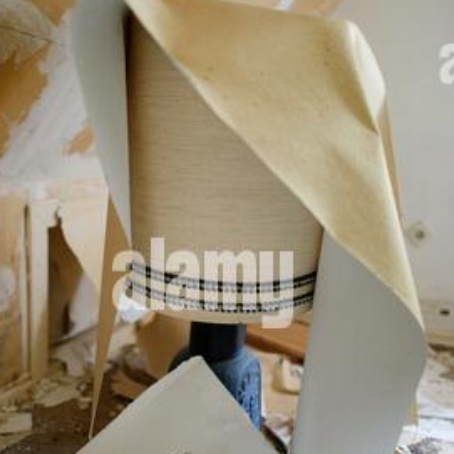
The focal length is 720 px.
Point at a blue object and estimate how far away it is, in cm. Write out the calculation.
Location: (227, 362)
Opposite edges: (195, 322), (260, 423)
Apparent span = sqrt((260 - 195)**2 + (423 - 322)**2) = 120 px
Actual span ~ 22.7 cm
Depth = focal length * actual span / apparent span = 720 * 22.7 / 120 = 136.2 cm
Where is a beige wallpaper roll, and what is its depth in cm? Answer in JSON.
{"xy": [297, 111], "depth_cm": 97.4}
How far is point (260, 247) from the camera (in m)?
1.132
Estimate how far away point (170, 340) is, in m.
1.791
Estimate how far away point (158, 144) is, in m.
1.107
